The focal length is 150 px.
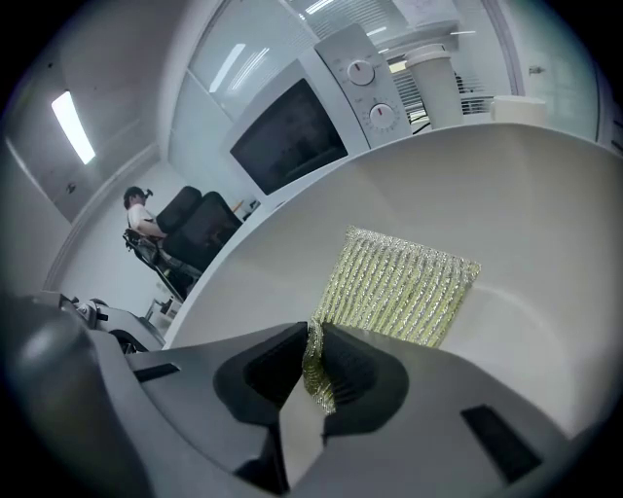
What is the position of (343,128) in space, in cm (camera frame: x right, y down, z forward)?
(4.9, -21.8, 21.7)

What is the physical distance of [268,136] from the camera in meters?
0.274

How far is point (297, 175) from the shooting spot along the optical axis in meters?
0.336

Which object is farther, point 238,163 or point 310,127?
point 238,163

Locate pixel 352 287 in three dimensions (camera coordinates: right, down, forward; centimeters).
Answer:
(2.9, 2.9, 11.2)

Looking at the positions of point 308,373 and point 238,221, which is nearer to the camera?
point 308,373

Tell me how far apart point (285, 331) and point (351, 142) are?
0.304m

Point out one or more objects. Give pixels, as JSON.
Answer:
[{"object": "scrubber", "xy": [405, 288]}]

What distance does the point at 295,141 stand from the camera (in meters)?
0.269

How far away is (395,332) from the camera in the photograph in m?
0.099

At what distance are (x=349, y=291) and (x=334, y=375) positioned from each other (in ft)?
0.205

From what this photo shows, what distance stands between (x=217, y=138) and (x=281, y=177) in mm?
1783

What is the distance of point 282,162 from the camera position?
321 mm

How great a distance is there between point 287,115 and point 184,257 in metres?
1.045

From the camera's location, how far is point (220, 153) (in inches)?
13.04

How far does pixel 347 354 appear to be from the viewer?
0.071 metres

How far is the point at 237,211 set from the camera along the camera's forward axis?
5.150 feet

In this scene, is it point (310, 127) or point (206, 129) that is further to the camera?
point (206, 129)
